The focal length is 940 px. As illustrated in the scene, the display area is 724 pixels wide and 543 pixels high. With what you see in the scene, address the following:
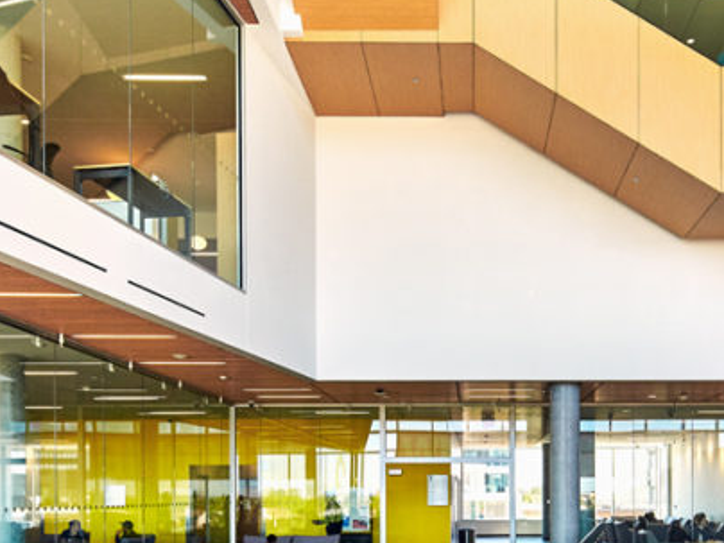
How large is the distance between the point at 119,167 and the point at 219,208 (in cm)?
202

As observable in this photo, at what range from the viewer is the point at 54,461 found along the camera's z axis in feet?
33.7

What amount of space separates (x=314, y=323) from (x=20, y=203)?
793 cm

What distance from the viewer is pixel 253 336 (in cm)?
1104

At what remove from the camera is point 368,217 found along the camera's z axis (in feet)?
47.6

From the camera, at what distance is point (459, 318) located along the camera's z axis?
14.2 metres

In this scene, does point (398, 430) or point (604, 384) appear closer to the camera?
point (604, 384)

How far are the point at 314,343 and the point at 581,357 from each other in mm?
4024

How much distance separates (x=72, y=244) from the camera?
281 inches

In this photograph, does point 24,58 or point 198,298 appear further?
point 198,298

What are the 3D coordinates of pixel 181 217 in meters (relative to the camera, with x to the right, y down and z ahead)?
(-1.71, -0.50, 9.44)

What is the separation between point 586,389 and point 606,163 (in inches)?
155

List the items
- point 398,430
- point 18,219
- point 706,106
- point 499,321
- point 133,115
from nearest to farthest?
1. point 18,219
2. point 133,115
3. point 706,106
4. point 499,321
5. point 398,430

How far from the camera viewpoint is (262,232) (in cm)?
1161

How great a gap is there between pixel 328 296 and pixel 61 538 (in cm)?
548

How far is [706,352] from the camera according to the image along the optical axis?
1364 centimetres

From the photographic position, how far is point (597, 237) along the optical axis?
14077mm

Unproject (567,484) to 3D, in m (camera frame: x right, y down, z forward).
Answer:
(3.19, 3.32, 14.13)

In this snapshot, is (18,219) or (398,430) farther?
(398,430)

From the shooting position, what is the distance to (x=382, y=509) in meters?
16.8

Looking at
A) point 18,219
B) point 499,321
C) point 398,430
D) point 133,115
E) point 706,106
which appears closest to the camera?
point 18,219

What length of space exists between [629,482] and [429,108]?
24.7 ft

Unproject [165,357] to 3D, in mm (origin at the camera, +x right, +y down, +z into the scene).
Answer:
(-2255, 1022, 11227)
